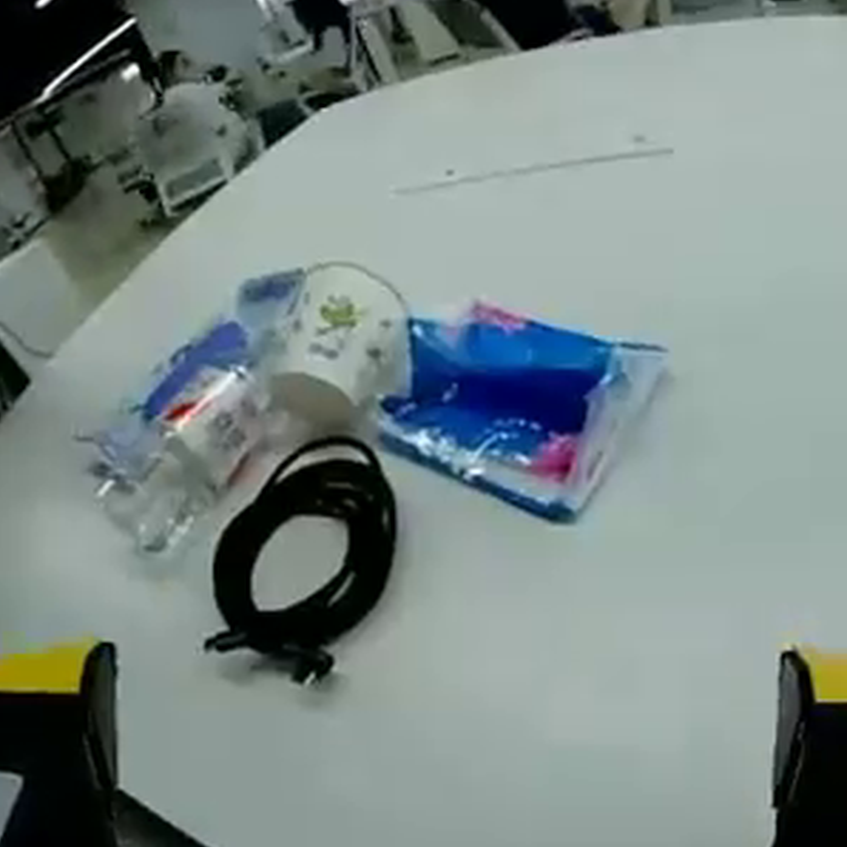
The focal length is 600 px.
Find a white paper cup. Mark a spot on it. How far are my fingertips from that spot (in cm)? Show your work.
Where the fingertips would meet: at (489, 636), depth ≈ 12.8 cm
White paper cup: at (339, 359), depth ≈ 33.0 cm
Forward = object depth - fingertip depth = 33.0 - 12.8 = 20.2 cm
Right of the fingertips ≈ -6.7 cm
Down from the fingertips ≈ -7.4 cm
Straight-line distance = √(forward² + right² + down²) = √(20.2² + (-6.7)² + (-7.4)²) = 22.5 cm
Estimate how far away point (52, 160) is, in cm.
453.4
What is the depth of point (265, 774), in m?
0.204
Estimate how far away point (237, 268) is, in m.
0.631
